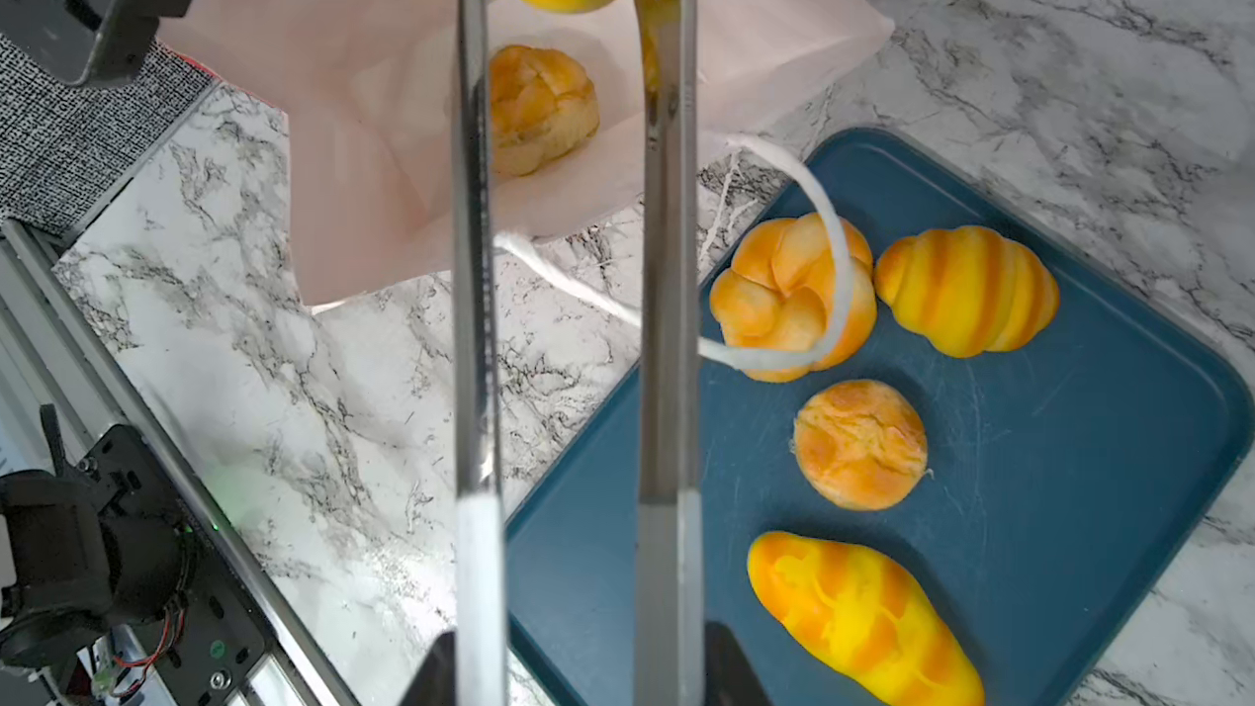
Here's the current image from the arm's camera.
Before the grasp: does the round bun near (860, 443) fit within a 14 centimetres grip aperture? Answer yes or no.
Yes
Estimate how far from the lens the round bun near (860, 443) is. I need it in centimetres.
Approximately 35.5 centimetres
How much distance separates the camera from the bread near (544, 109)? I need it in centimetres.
Approximately 35.9 centimetres
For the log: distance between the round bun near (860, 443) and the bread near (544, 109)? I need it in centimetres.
Approximately 23.9 centimetres
